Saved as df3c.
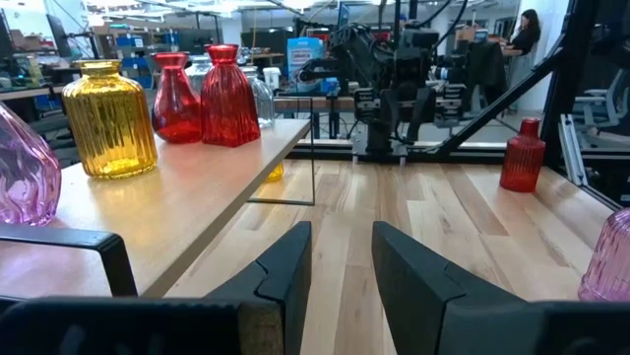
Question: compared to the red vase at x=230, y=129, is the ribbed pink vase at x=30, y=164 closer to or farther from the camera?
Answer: closer

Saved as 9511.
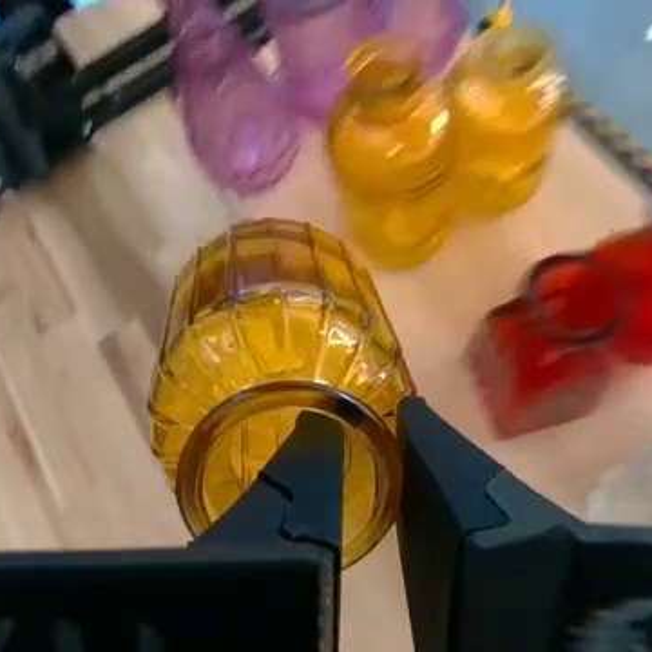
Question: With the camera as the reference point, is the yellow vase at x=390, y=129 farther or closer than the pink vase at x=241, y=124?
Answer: closer

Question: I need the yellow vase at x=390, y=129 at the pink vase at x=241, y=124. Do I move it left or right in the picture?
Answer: left

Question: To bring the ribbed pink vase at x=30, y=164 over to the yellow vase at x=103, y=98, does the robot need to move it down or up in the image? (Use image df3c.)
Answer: up

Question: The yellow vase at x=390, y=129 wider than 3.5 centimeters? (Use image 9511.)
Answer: yes

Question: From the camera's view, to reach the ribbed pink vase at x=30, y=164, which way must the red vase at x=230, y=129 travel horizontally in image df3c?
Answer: left

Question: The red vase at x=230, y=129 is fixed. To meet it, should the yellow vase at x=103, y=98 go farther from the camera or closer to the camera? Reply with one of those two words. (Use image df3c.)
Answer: farther

